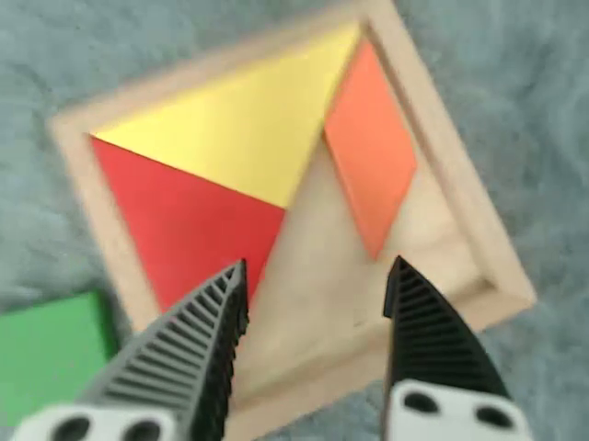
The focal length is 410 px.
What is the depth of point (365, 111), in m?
0.14
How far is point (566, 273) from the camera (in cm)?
14.6
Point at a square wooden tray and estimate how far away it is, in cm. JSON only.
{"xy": [314, 346], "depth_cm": 14.0}
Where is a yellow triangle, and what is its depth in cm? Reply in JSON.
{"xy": [242, 132], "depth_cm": 14.0}
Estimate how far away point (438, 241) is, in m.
0.14
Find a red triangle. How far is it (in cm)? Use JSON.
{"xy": [190, 225], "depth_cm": 13.8}
